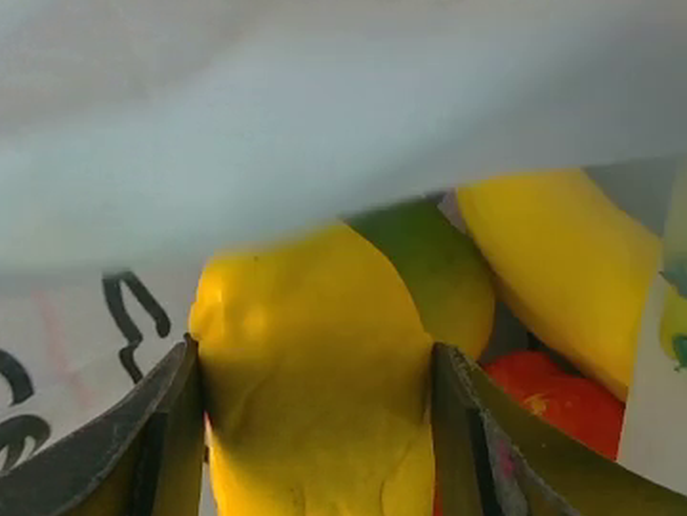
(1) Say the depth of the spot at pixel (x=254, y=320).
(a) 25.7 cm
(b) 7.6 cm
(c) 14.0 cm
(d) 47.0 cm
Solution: c
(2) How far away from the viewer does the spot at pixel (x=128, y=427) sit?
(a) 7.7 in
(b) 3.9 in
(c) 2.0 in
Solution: b
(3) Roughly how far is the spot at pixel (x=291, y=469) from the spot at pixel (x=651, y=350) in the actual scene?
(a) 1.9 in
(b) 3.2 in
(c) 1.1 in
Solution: b
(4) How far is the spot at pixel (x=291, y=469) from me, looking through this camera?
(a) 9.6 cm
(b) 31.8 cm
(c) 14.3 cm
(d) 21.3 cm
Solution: c
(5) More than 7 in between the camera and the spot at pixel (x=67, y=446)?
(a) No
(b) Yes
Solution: a
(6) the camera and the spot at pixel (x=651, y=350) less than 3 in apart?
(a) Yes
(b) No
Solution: b
